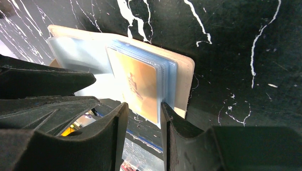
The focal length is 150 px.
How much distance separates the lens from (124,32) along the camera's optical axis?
0.131 metres

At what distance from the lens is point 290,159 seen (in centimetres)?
3.0

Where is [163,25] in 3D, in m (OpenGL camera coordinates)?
(0.008, 0.042, -0.104)

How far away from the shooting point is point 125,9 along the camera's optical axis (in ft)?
0.374

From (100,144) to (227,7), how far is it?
8.9cm

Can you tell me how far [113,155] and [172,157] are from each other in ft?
0.124

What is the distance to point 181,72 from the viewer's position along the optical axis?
4.65 inches

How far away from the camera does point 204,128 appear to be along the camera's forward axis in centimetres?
15.9

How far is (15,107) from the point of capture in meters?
0.115

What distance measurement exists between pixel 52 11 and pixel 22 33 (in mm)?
183

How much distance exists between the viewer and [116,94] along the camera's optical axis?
0.201 metres

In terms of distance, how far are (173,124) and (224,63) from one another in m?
0.051

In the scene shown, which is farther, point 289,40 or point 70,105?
point 70,105

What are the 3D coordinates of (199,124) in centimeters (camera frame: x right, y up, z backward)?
(5.0, -3.9, -15.9)

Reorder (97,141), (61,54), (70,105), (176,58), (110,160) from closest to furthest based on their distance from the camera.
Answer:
(97,141), (110,160), (176,58), (70,105), (61,54)

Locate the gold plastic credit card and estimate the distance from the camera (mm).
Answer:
(141, 85), 145 mm

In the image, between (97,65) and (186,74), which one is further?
(97,65)

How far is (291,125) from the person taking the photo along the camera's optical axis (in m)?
0.099
